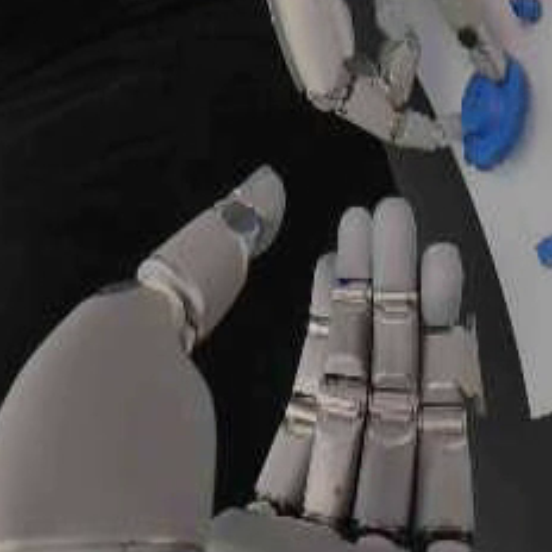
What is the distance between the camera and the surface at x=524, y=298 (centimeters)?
The surface at x=524, y=298 has a depth from the camera of 19.8 centimeters.
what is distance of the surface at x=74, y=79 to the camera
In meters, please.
The camera is separated from the surface at x=74, y=79 by 1.089 meters.
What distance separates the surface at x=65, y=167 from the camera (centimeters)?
The surface at x=65, y=167 sits 89.5 centimeters from the camera.
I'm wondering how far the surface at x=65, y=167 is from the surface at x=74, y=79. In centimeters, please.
distance from the surface at x=74, y=79 to the surface at x=65, y=167 is roughly 43.6 centimeters
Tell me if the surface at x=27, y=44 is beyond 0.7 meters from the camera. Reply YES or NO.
YES
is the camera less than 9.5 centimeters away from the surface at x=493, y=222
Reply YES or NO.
NO
